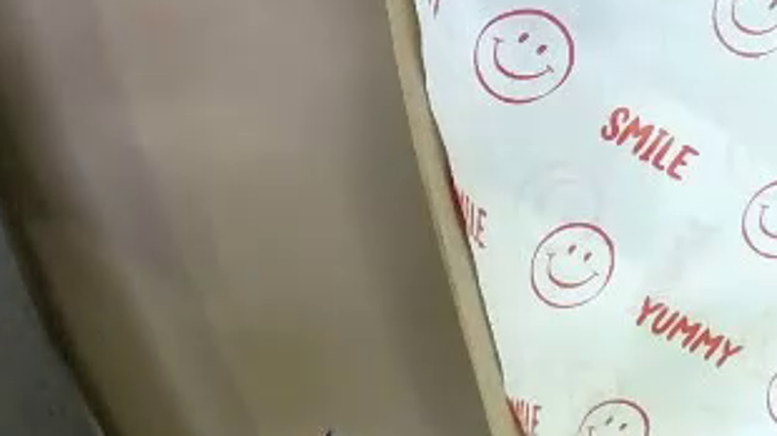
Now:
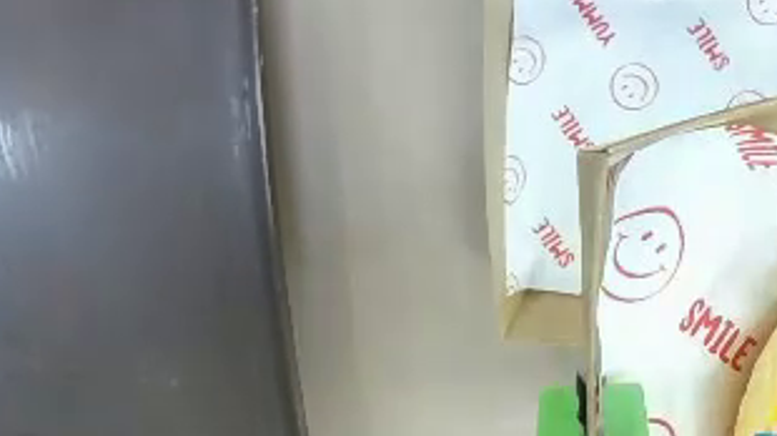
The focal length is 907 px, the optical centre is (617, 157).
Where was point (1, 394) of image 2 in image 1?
out of view
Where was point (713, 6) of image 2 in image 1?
out of view
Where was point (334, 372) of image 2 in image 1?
out of view
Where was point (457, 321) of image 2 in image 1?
out of view
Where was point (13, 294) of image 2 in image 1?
out of view
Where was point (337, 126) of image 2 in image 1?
out of view
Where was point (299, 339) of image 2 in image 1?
out of view
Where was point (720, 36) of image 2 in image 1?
out of view
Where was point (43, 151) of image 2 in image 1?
out of view
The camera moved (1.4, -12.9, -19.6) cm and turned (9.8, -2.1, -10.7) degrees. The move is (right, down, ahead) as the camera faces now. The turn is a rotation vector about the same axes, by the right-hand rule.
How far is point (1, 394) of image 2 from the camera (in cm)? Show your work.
Same point in image 1: out of view, so can't triangulate
Depth: about 34.2 cm
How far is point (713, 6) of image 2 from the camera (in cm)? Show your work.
Same point in image 1: out of view, so can't triangulate
Depth: about 33.5 cm
